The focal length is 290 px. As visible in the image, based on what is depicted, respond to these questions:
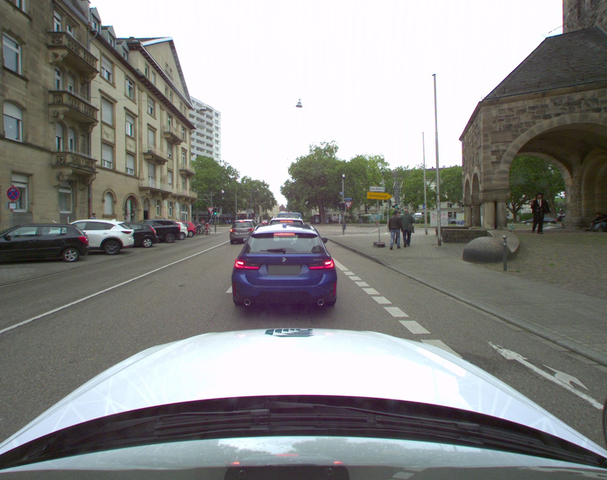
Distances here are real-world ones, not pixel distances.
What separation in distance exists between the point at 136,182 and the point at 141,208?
8.37ft

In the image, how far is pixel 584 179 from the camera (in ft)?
55.6

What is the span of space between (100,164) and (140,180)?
6109 mm

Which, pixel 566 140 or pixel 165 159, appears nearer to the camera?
pixel 566 140

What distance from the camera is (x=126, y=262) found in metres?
11.3

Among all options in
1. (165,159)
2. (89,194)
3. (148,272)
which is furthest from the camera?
(165,159)

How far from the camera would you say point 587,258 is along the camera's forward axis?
344 inches

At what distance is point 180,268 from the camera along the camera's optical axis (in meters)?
9.40

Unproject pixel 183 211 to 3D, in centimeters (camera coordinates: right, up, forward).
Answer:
(-1728, 411, 4039)

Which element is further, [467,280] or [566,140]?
[566,140]

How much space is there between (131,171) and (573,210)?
33.5 metres

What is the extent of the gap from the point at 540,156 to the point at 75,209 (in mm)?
30567

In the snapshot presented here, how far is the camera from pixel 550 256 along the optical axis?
9.26m

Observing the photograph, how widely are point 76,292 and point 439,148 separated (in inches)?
573

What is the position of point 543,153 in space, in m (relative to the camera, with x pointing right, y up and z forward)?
(14.51, 5.26, 18.36)

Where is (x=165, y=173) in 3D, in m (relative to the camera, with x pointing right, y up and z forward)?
(-16.69, 7.97, 33.42)

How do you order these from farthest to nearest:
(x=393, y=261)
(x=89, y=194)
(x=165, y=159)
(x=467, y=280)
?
(x=165, y=159) > (x=89, y=194) > (x=393, y=261) > (x=467, y=280)

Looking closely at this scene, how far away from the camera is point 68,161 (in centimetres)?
1664

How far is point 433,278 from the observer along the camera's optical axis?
760 centimetres

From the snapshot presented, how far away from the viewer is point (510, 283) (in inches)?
266

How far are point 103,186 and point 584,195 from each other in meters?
31.6

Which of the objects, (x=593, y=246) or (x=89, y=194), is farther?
(x=89, y=194)

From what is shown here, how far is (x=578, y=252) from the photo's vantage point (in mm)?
9675
